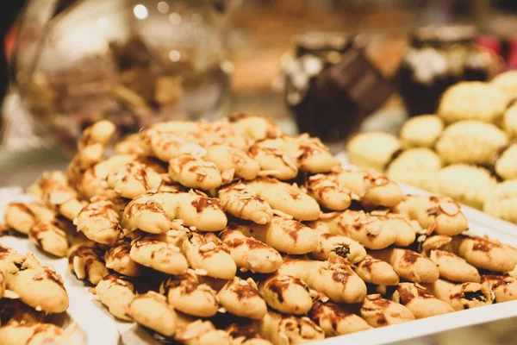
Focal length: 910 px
From the lens, the dark glass jar at pixel (332, 85) is about 917 millimetres away.
Of the pair the round pale cookie at pixel (470, 142) and the jar lid at pixel (444, 34), the one farther out is the jar lid.
The round pale cookie at pixel (470, 142) lies at a distance from the cookie at pixel (171, 210) of about 287 millimetres.
Relative to the camera, the surface at (463, 279) sits at a depth of 580 millimetres.
The camera is separated from the golden brown cookie at pixel (327, 278) by 552 millimetres.
How much farther the surface at (302, 55) is than the cookie at pixel (171, 210) from the camera: 370 millimetres.
Of the surface at (486, 223) and the surface at (329, 285), the more remote from the camera is the surface at (486, 223).
